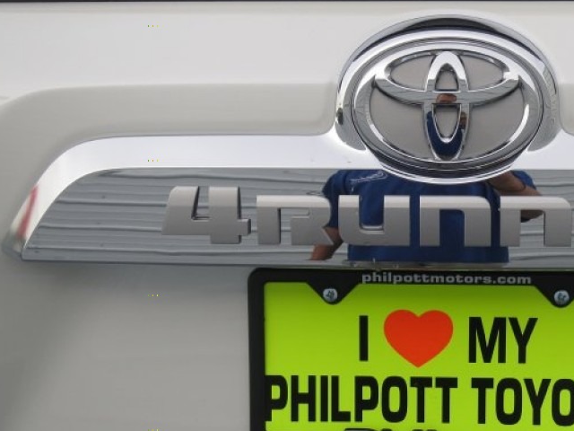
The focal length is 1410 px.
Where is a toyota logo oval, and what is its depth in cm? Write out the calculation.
Pixel: (447, 104)
Endpoints: (339, 104), (553, 102)
Span in pixels = √((553 - 339)² + (104 - 102)²) = 214 px
Physical span ≈ 17.0 cm
Distance from the camera = focal length × physical span / span in pixels = 1410 × 17.0 / 214 = 112.0 cm
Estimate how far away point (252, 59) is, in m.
1.14
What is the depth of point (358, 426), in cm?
118.4
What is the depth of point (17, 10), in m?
1.18
